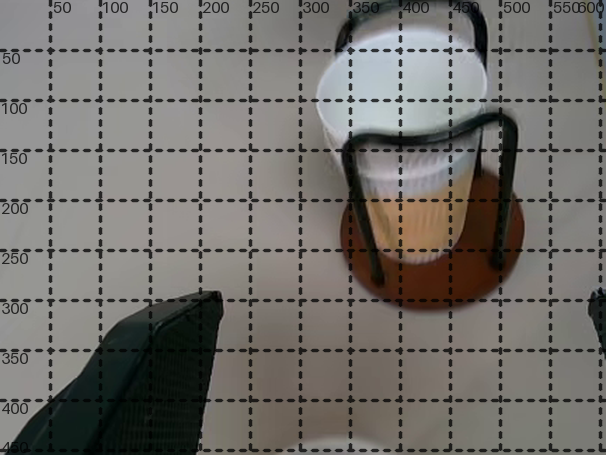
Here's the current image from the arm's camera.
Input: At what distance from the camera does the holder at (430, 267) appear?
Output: The depth is 11.6 inches.
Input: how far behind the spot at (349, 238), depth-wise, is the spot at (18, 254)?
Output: Estimated 2.7 inches.
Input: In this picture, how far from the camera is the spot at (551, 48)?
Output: Looks like 14.7 inches.
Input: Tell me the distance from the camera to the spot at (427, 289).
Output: Approximately 11.3 inches.
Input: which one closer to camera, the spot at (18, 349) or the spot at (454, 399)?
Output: It looks like the spot at (454, 399) is nearer.
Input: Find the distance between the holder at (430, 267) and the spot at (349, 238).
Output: It's about 2.0 inches.
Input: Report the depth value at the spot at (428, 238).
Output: The depth is 10.7 inches.
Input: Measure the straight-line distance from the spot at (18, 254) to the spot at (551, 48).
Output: Around 15.3 inches, point to point.
